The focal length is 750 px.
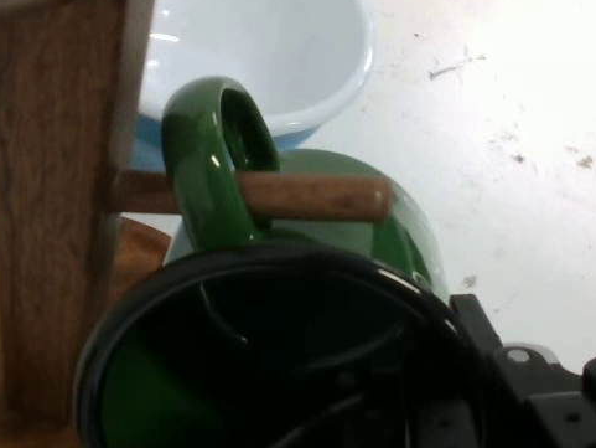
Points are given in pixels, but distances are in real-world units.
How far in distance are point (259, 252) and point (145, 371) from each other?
0.163 feet

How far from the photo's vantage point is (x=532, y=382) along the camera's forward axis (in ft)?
0.451

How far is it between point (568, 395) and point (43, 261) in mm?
118

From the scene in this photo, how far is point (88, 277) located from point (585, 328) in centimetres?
27.7

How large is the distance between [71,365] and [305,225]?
0.101 meters

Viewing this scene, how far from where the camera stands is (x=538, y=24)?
0.512m

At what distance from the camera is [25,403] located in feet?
0.814

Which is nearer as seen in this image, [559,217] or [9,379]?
[9,379]

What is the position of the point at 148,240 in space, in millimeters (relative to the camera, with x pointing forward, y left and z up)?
(302, 60, -7)

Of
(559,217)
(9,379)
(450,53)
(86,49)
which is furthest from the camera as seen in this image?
(450,53)

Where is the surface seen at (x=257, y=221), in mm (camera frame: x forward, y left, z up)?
(159, 9, 1)

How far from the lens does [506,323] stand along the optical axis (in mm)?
359

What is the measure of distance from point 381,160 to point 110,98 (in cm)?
27.0

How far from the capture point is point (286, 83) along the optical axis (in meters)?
0.360

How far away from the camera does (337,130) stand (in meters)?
0.394

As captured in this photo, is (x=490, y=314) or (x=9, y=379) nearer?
(x=9, y=379)

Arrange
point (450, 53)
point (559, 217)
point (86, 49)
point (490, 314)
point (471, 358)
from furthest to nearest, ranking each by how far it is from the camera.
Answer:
point (450, 53)
point (559, 217)
point (490, 314)
point (471, 358)
point (86, 49)

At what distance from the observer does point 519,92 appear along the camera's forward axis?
463 mm

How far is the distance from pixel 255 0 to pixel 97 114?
258mm

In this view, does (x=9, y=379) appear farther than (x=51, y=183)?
Yes

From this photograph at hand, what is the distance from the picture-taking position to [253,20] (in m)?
0.379

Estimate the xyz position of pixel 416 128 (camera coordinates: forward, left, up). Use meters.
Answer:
(0.415, -0.066, 0.053)

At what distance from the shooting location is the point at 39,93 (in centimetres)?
13.4
